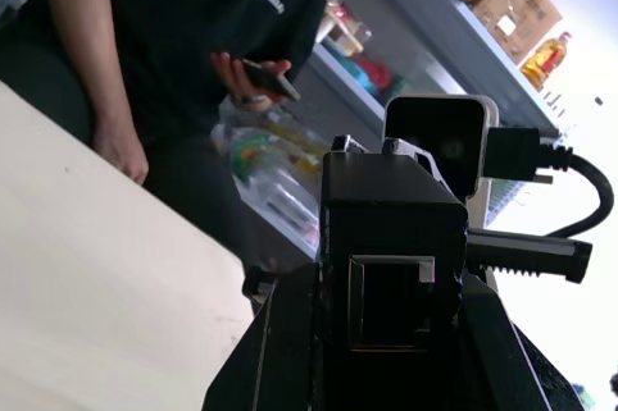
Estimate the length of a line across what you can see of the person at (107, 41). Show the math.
True size ≈ 43.3 cm
Endpoints: (18, 14), (264, 90)
Size in pixels = √((264 - 18)² + (90 - 14)²) = 257 px
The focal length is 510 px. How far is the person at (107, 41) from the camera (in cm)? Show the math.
Depth = focal length · true size / size in pixels = 510 · 43.3 / 257 = 85.9 cm
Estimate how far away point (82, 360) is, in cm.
30.6
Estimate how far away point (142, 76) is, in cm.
93.5
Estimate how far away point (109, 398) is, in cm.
29.6
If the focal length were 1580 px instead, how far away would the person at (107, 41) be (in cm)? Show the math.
Depth = focal length · true size / size in pixels = 1580 · 43.3 / 257 = 266.2 cm
